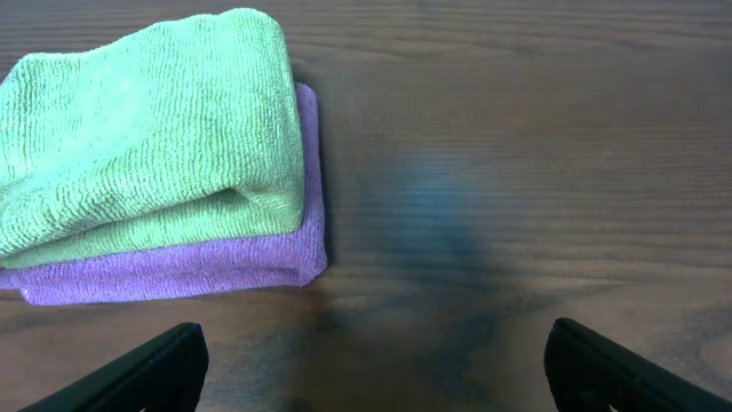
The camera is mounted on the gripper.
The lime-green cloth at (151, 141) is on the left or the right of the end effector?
Left!
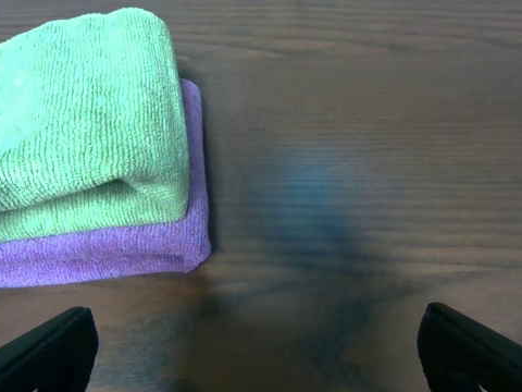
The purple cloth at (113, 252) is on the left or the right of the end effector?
Left!
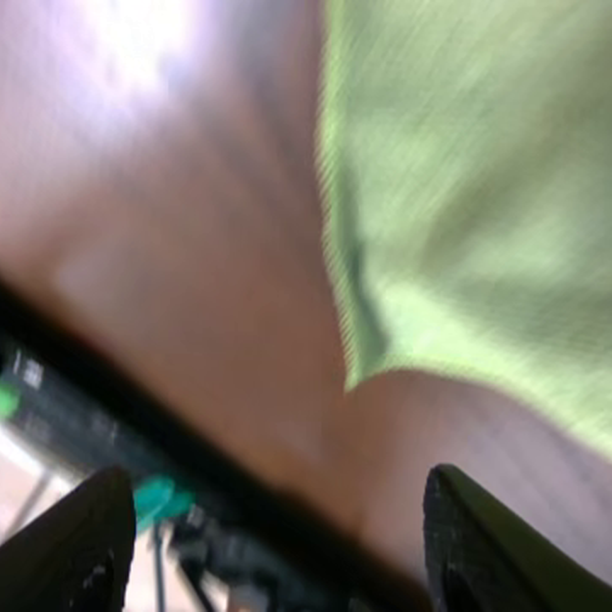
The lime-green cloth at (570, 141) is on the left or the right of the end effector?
Right!
